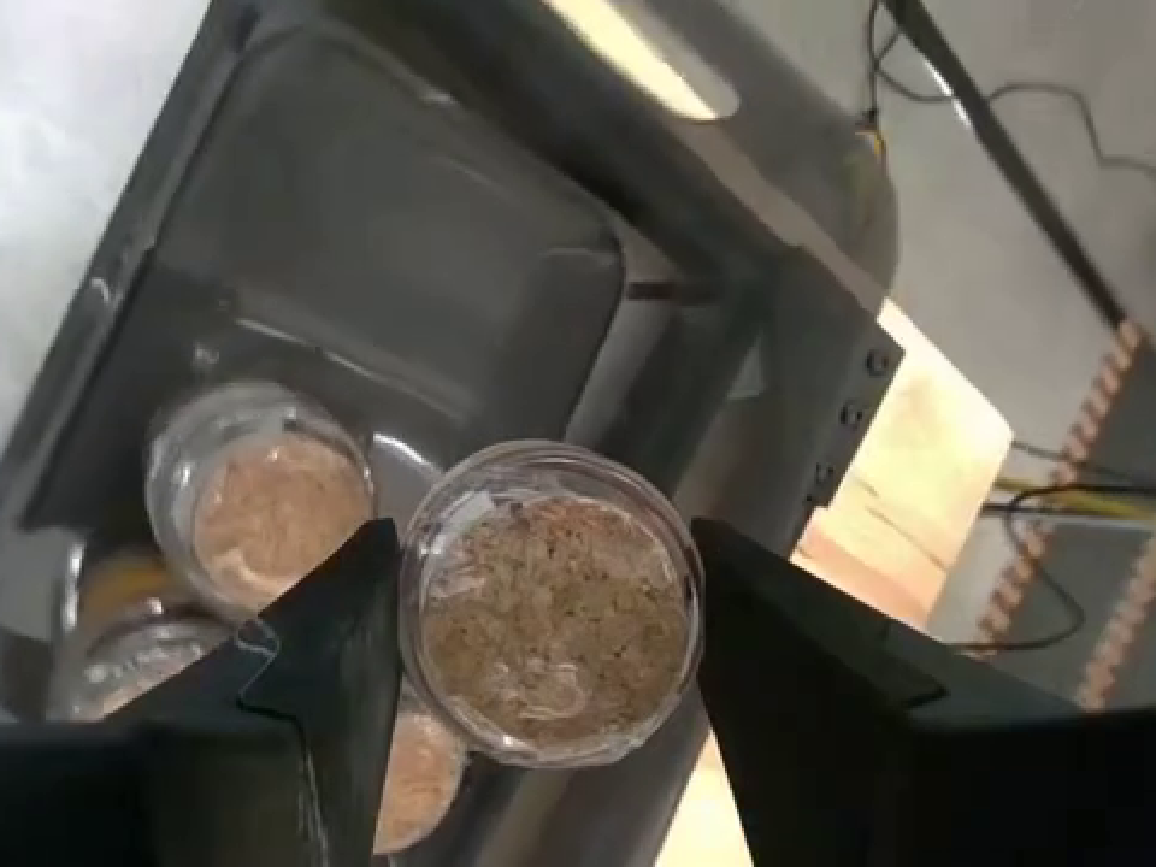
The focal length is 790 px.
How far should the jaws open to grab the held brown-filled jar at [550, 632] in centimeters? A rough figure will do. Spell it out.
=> three centimetres
